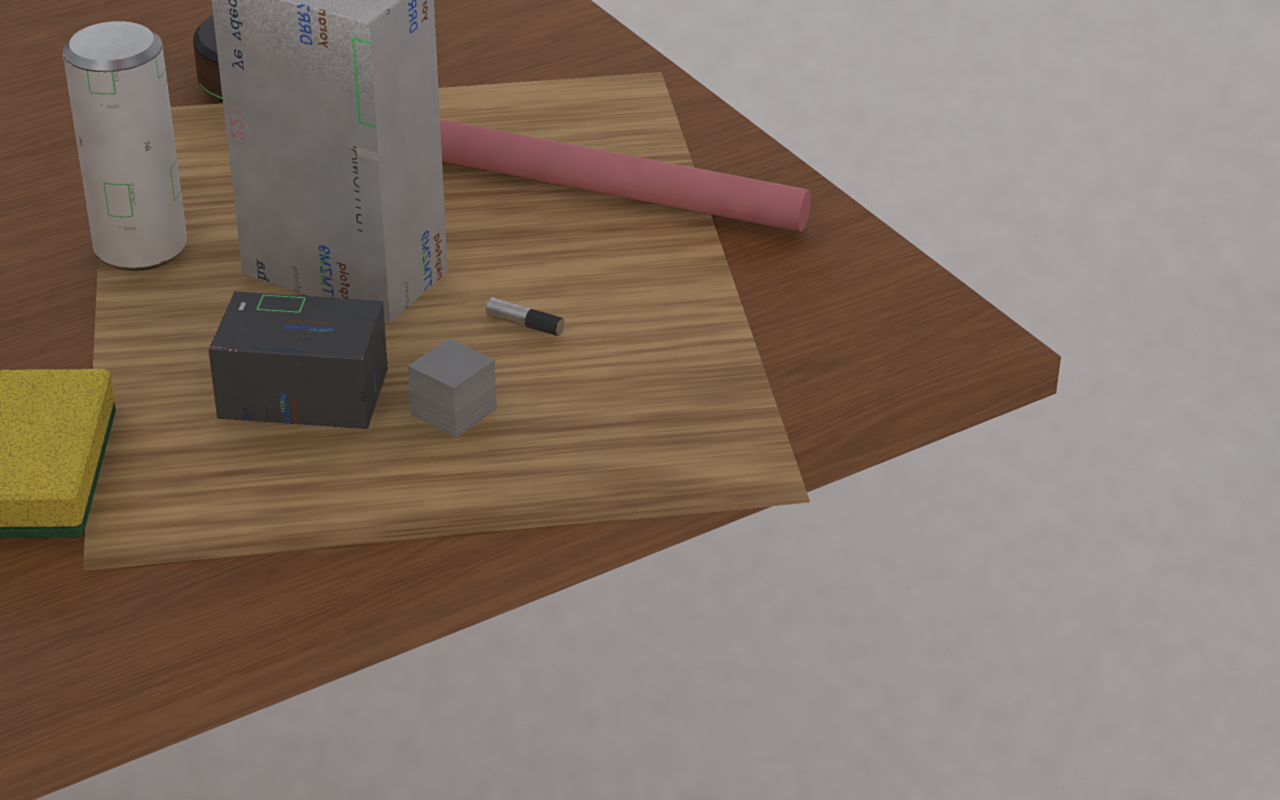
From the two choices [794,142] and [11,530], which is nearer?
[11,530]

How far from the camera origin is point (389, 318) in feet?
4.235

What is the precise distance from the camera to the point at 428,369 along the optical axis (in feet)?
3.952

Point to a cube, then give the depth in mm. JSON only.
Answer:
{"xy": [452, 387], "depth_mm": 1192}

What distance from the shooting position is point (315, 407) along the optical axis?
1.210 m

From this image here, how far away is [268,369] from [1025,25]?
8.263ft

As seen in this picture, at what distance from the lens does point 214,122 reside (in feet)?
4.826

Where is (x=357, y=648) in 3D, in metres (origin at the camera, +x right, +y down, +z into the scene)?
(-0.132, 0.116, 1.102)

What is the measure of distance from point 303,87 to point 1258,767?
1408mm

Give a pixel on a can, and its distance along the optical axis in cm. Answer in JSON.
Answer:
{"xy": [126, 144], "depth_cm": 128.2}

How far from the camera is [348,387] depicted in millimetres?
1200

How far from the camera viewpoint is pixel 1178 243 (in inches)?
119.90

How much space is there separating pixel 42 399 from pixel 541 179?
13.84 inches

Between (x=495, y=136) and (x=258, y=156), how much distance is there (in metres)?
0.182

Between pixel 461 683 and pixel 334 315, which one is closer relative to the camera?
pixel 334 315

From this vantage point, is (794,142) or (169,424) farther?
(794,142)

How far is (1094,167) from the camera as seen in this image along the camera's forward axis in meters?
3.199

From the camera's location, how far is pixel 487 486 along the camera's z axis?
3.865ft

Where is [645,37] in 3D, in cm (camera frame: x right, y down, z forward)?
(0.8, -53.9, 349.6)
